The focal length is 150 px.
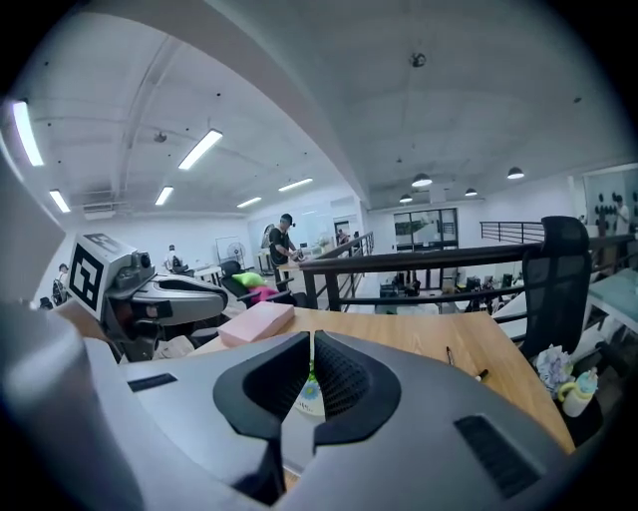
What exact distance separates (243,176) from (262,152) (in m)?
1.567

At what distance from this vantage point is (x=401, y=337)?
480mm

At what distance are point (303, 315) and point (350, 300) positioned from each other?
27.2cm

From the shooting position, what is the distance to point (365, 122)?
8.428ft

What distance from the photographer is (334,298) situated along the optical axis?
85.5cm

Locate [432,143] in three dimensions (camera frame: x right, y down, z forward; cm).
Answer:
(329.7, -325.1, 304.5)

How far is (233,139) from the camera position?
8.809 feet

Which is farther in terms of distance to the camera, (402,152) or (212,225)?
(212,225)

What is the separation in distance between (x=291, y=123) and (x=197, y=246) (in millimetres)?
5197

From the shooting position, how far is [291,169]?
4794 millimetres

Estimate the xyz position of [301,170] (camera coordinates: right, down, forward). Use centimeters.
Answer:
(-51.0, -312.2, 494.2)

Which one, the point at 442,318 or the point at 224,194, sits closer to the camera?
the point at 442,318

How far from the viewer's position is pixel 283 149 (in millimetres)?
3593

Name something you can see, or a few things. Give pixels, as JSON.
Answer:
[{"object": "pot", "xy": [309, 391]}]

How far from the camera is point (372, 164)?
447.0 cm

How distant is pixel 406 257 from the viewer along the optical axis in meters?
0.646

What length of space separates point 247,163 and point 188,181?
7.050 feet

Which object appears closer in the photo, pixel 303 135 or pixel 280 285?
pixel 280 285
